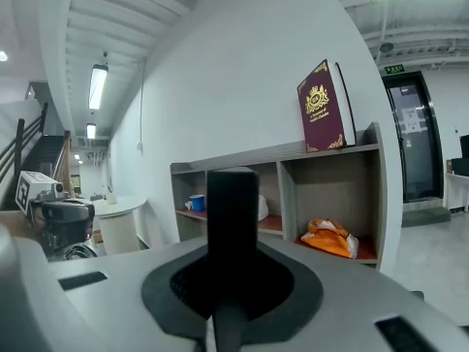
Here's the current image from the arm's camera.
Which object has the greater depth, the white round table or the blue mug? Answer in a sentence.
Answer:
The white round table is more distant.
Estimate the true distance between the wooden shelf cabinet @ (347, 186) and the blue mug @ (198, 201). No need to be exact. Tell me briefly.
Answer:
Around 634 millimetres.
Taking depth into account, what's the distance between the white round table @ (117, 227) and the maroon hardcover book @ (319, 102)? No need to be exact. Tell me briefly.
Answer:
~1374 millimetres
